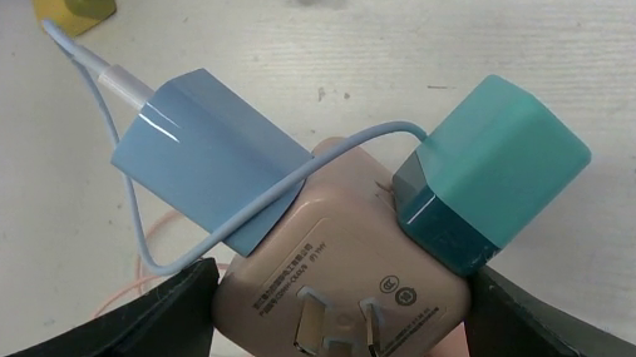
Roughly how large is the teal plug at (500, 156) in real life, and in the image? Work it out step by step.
Actual size ≈ 4.4 cm
Edge pixels: (418, 242), (547, 109)
Size in pixels = sqrt((547 - 418)^2 + (242 - 109)^2) = 185 px
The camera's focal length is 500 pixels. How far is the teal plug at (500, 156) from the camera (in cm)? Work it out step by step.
Distance from the camera = focal length * actual size / size in pixels = 500 * 4.4 / 185 = 11.9 cm
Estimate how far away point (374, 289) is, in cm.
12.9
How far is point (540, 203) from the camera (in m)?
0.12
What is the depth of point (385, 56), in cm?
24.9
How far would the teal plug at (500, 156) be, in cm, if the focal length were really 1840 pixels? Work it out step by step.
Distance from the camera = focal length * actual size / size in pixels = 1840 * 4.4 / 185 = 43.8 cm
